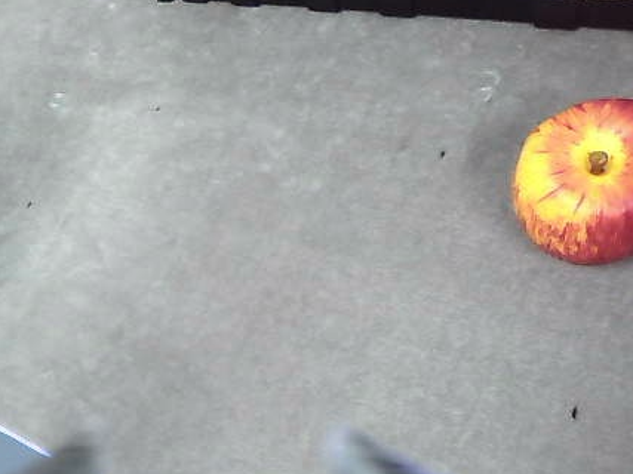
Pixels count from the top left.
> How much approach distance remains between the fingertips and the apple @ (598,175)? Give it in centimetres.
About 17.8 cm.
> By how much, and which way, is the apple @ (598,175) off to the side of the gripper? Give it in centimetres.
Maybe 16.5 cm right.
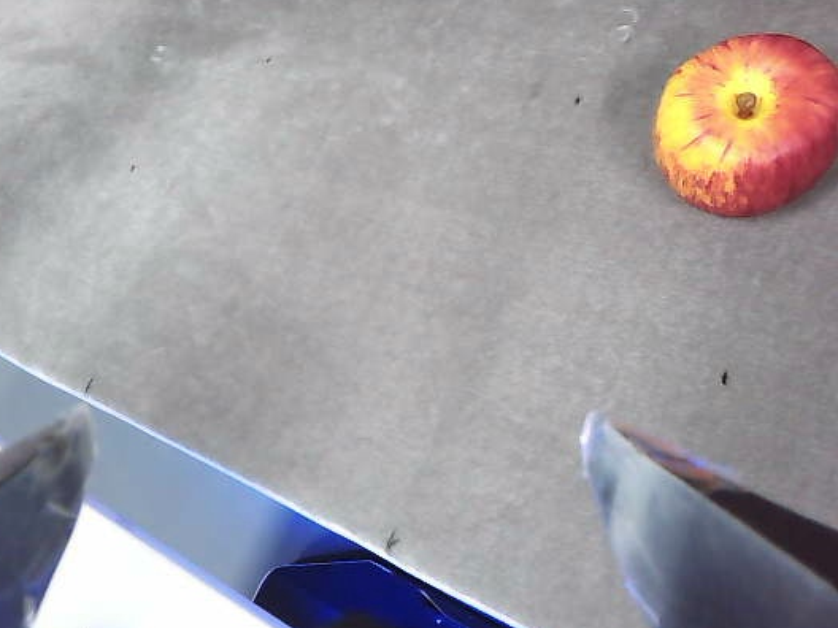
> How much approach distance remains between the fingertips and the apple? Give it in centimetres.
About 16.9 cm.
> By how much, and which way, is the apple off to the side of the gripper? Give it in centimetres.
Maybe 15.8 cm right.
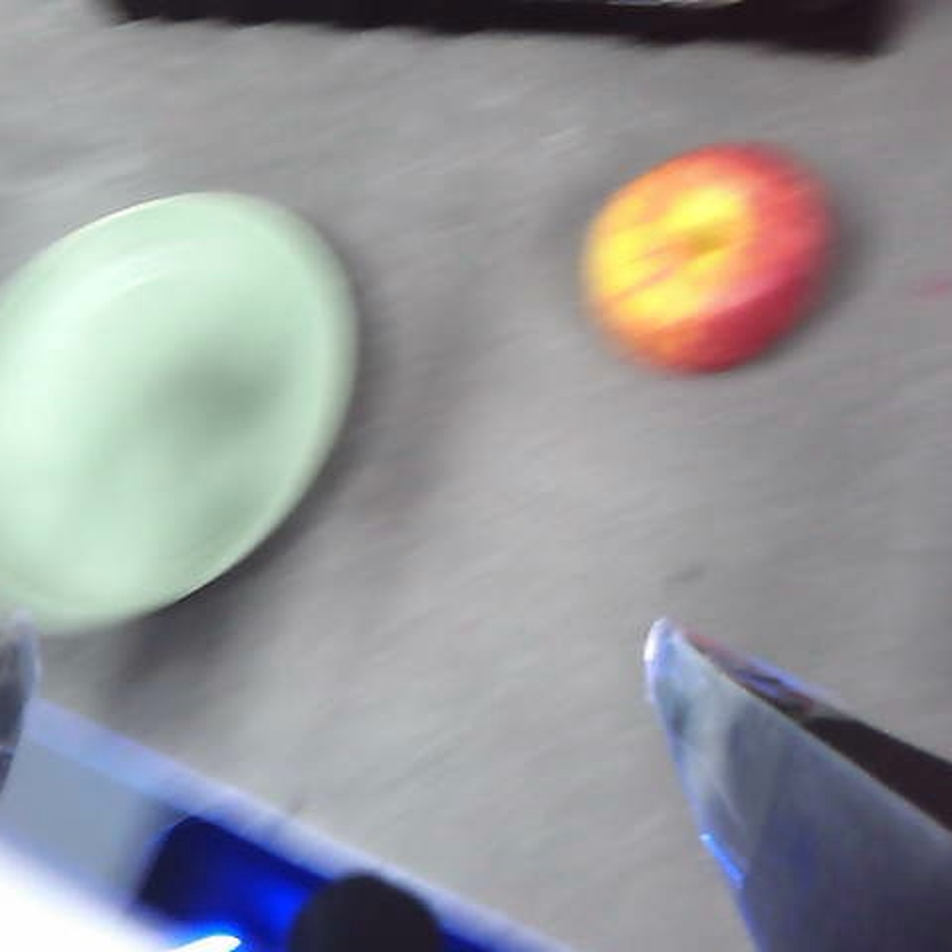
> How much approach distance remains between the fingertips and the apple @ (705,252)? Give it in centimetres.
About 17.7 cm.
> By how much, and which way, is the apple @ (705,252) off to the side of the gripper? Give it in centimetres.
Maybe 11.4 cm right.
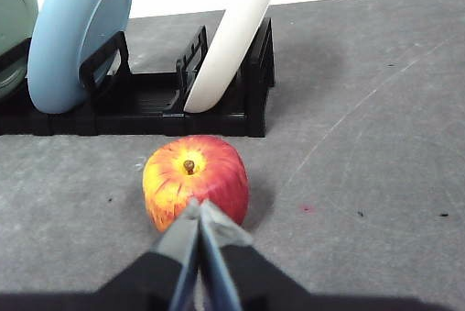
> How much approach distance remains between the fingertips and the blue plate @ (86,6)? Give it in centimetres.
About 26.4 cm.
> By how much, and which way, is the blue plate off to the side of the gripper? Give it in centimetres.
Maybe 9.9 cm left.
